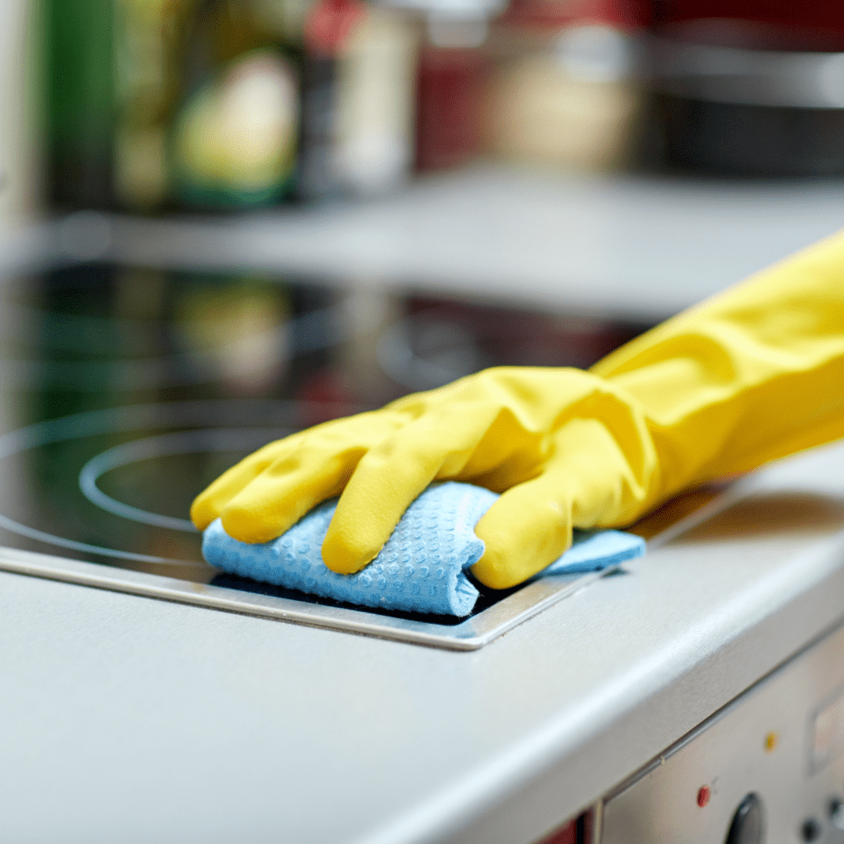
- the blue microfiber cloth @ x=405, y=556 camera distance: 81.0 centimetres
- the blue microfiber cloth @ x=405, y=556 longest dimension: 18.0 centimetres
